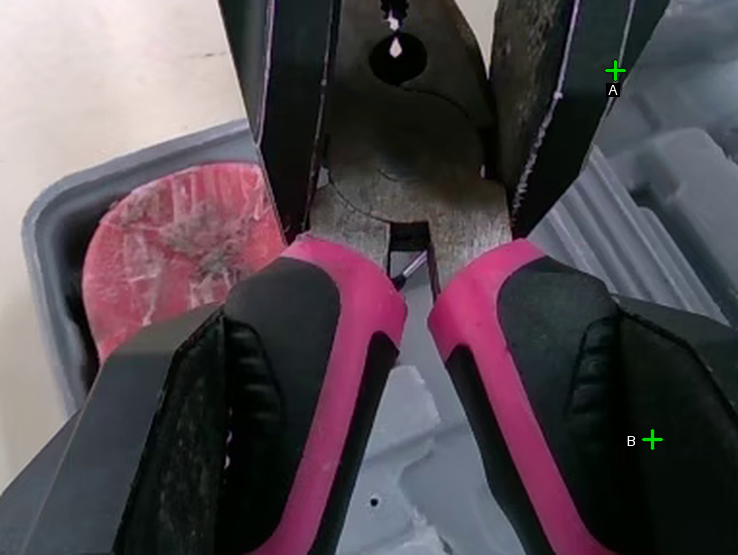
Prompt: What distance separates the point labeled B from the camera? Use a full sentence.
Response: In this image, the depth of the point labeled B is roughly 0.077 m.

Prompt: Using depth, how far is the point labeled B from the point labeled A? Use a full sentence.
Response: The point labeled A lies at a distance from the point labeled B of about 0.041 m.

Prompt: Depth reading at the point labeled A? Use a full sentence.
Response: Looking through the camera, the point labeled A is about 0.087 m away.

